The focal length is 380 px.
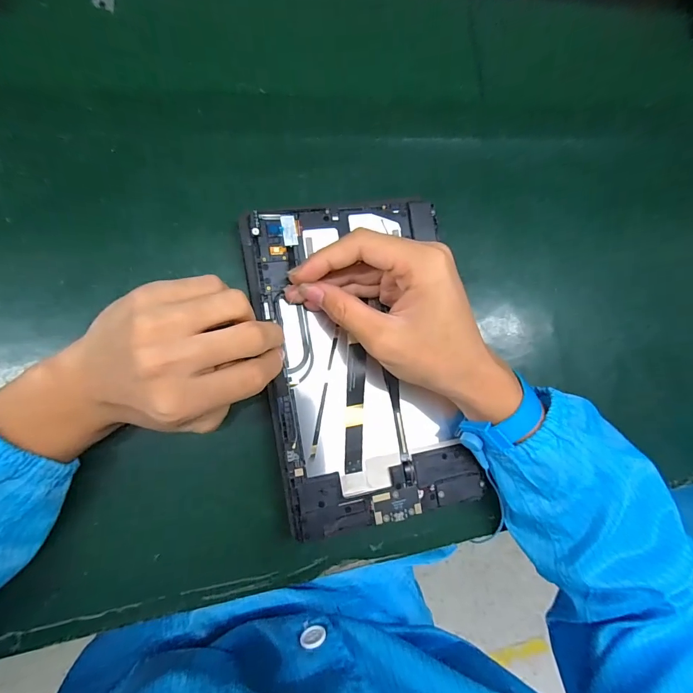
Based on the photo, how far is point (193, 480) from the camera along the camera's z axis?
0.932 ft

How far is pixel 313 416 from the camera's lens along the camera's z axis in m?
0.28

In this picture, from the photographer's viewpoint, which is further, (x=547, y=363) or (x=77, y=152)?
(x=547, y=363)

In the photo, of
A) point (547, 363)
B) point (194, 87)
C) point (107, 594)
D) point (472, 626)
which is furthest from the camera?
point (472, 626)

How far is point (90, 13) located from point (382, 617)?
0.59 meters

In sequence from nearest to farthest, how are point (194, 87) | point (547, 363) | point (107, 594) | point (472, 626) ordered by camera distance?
point (107, 594) < point (194, 87) < point (547, 363) < point (472, 626)

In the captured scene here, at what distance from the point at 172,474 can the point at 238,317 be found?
0.468 feet

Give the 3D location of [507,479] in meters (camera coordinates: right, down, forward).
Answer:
(0.121, 0.100, 0.289)

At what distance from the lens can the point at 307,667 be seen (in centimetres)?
27.2

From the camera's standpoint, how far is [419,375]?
0.25 metres

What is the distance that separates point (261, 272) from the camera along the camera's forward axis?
28.2 centimetres

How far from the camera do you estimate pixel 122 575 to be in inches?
10.48

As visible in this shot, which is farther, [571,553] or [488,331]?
[488,331]

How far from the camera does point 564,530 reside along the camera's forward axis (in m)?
0.28

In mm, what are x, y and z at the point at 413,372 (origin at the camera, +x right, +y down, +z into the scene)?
(43, 17, 248)

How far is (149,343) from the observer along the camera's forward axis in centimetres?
19.7

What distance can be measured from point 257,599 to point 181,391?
28.4 cm

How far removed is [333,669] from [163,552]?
5.68 inches

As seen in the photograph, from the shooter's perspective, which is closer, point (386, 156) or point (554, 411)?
point (554, 411)

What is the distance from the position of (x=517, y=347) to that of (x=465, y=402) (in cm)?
12.6

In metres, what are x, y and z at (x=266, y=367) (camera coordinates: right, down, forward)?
(-0.049, 0.013, 0.236)

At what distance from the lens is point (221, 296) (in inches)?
8.47

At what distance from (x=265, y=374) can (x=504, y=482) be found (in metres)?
0.20
